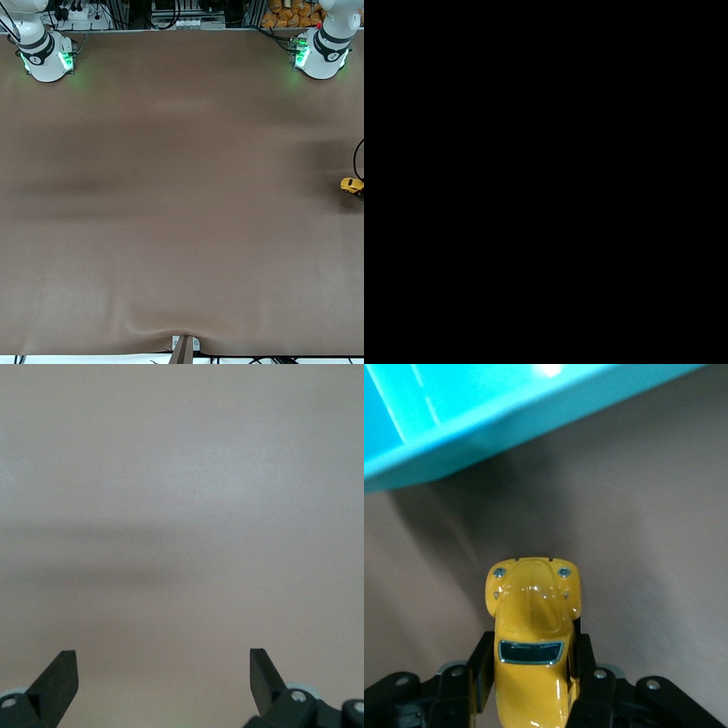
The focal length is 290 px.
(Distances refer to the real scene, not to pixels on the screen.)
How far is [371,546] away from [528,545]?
0.097 metres

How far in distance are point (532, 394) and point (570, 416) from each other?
64mm

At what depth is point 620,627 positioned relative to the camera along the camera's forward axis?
0.604 ft

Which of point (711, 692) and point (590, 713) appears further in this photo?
point (711, 692)

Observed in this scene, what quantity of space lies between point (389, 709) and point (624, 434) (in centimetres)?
16.1

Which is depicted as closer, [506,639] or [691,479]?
[506,639]

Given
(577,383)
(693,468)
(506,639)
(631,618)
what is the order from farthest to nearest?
1. (631,618)
2. (693,468)
3. (506,639)
4. (577,383)

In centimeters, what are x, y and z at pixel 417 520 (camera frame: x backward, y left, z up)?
(-17.7, 7.7, 1.5)

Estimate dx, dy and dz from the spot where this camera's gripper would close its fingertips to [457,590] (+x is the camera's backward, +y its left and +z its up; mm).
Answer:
(-22, 50, 36)

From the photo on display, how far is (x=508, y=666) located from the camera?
0.133 meters

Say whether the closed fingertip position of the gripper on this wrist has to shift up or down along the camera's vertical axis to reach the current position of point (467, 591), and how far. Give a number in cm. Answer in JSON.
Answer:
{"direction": "up", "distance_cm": 3.6}

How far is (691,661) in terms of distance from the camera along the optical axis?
0.186m

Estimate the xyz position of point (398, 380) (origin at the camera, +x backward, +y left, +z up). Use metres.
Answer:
(-0.161, 0.080, 0.090)

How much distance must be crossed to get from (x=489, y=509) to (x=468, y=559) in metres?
0.033

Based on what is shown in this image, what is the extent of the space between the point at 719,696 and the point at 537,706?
0.136 metres

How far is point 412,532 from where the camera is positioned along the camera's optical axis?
0.179 metres

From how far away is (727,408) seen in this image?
0.153 meters

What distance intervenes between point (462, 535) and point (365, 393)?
3.38 inches

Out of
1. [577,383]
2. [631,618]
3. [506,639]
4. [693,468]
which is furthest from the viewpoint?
[631,618]

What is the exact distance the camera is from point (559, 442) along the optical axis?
0.162 m

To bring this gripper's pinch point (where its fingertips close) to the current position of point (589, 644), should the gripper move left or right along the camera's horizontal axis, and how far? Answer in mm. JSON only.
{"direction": "right", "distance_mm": 27}

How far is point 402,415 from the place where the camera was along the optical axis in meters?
0.165

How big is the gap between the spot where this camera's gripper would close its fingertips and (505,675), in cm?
3.4

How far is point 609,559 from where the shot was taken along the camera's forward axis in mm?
175

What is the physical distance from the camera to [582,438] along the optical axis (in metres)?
0.160

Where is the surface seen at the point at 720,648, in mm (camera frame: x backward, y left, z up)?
(-183, -112, -66)
